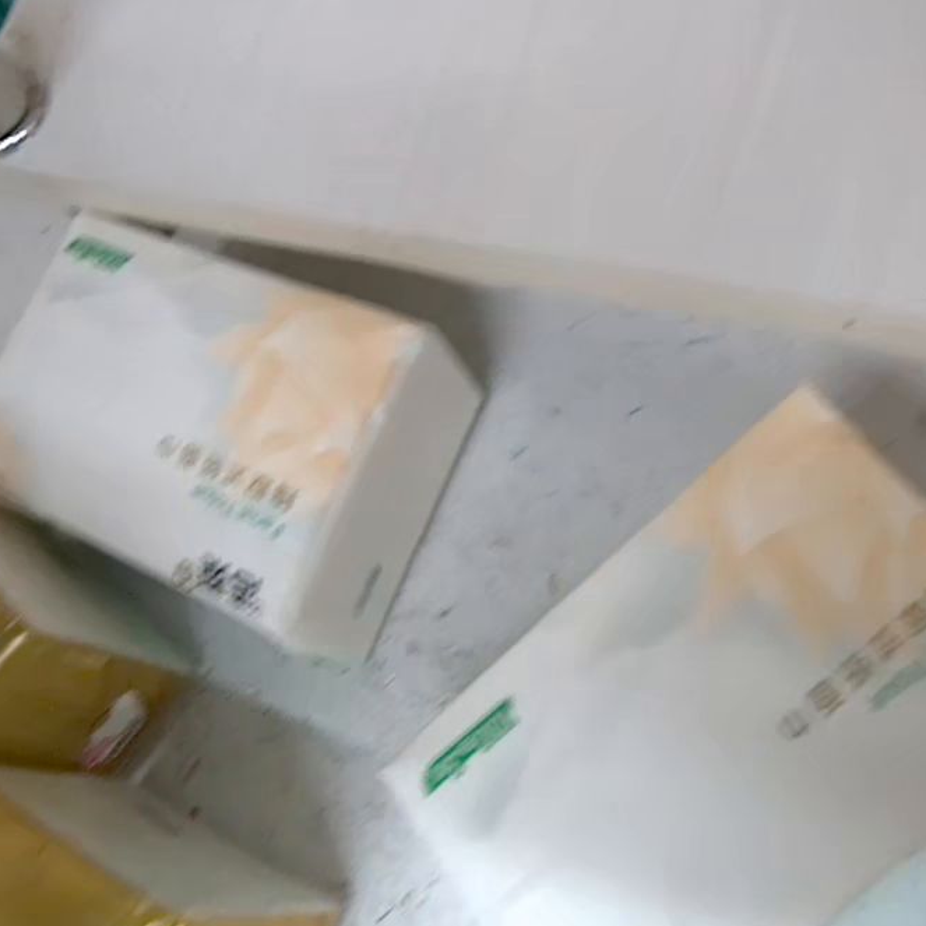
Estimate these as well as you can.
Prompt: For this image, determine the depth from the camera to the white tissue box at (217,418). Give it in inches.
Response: 10.3

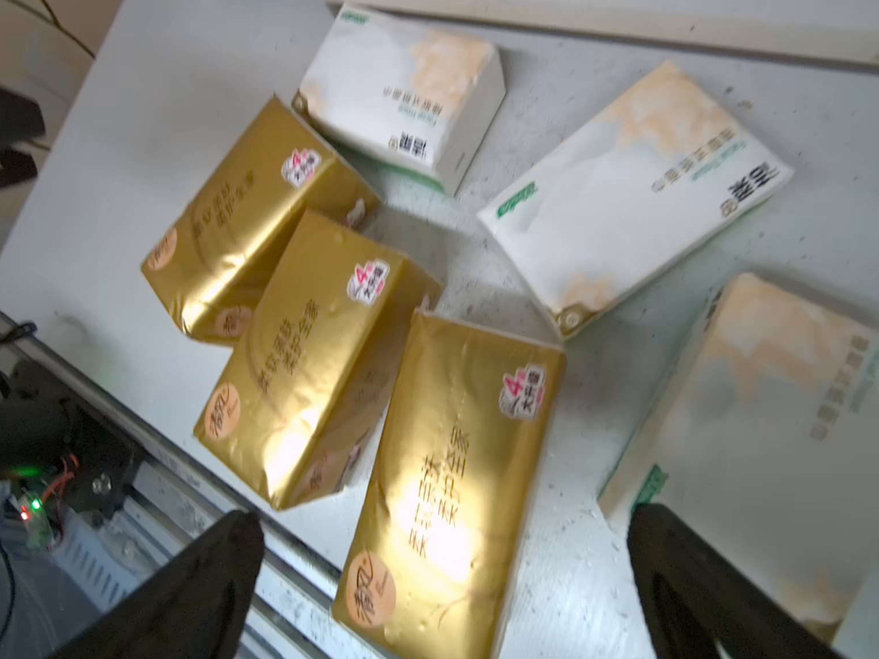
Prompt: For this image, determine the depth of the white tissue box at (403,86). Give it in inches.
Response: 10.5

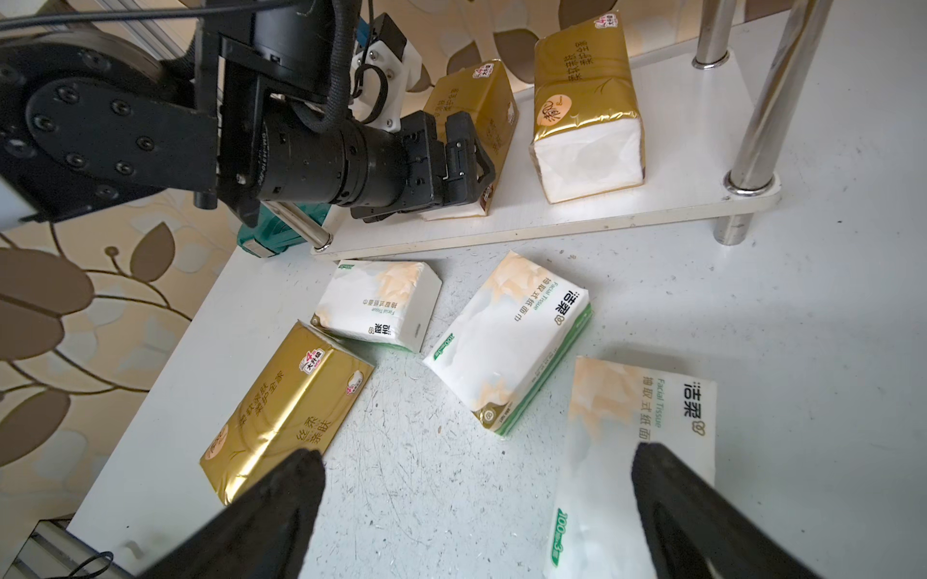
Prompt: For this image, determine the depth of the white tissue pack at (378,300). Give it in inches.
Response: 14.4

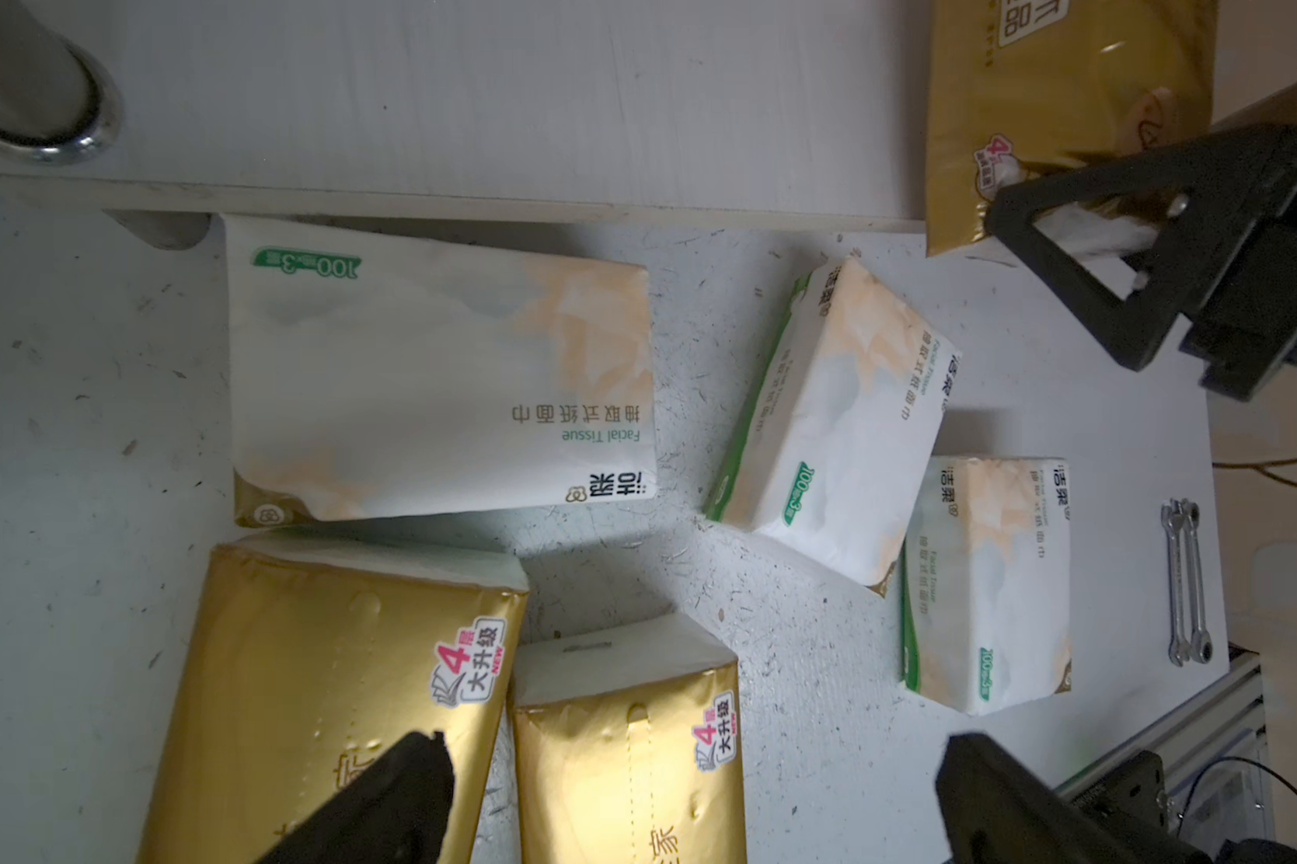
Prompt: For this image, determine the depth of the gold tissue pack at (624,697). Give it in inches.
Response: 7.1

